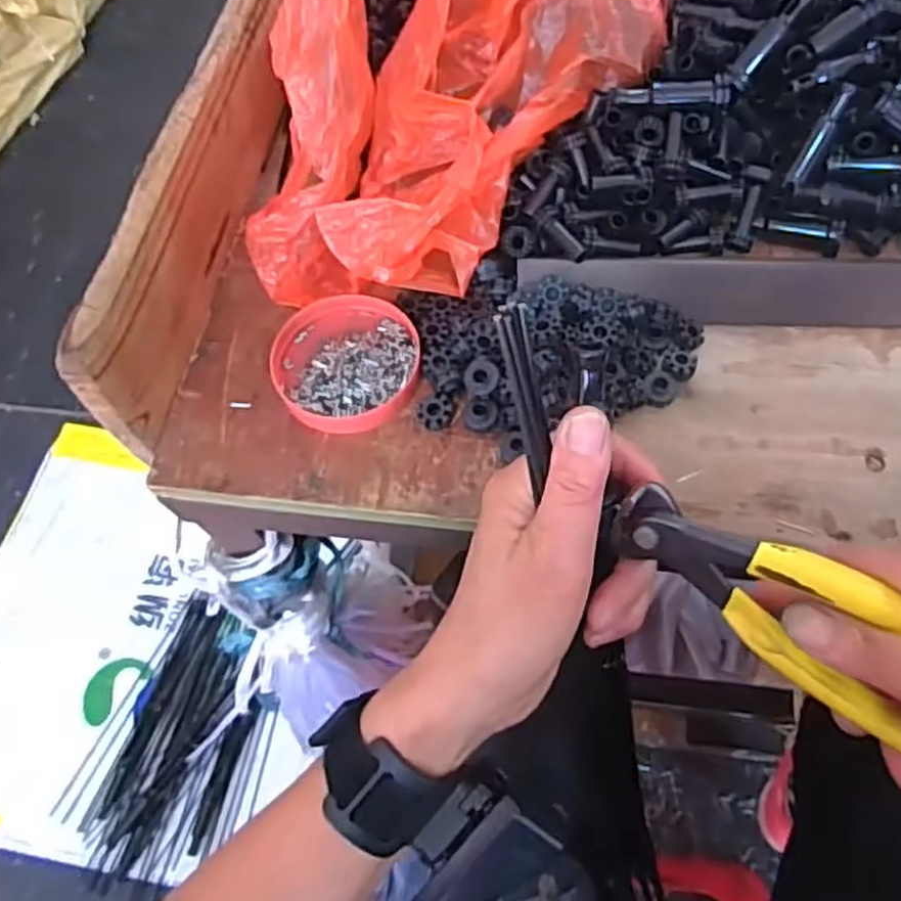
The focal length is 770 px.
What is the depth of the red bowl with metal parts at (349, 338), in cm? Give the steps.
Opposite edges: (268, 365), (420, 365)
Actual size ~ 8.6 cm
Size in pixels = 420 - 268 = 152 px
Depth = focal length * actual size / size in pixels = 770 * 8.6 / 152 = 43.6 cm
